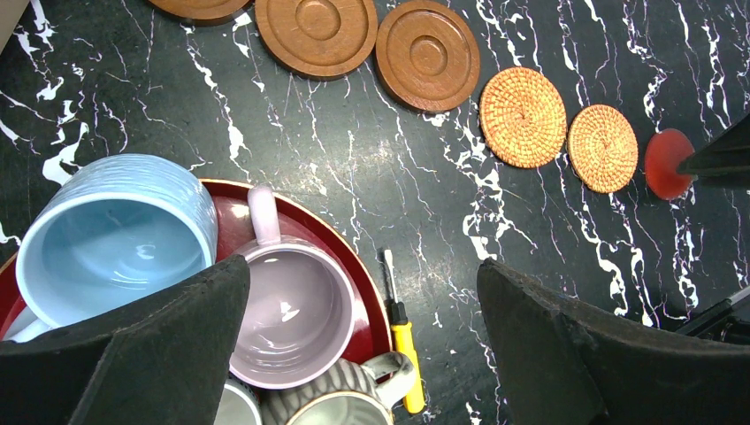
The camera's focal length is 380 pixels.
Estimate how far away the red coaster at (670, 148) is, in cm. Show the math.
Physical span: about 8.6 cm
Edges: (669, 129), (669, 199)
Span in pixels = 199 - 129 = 70 px
Distance = focal length * physical span / span in pixels = 380 * 8.6 / 70 = 46.7 cm
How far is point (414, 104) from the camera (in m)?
0.358
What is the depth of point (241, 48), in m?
0.326
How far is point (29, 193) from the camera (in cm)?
27.8
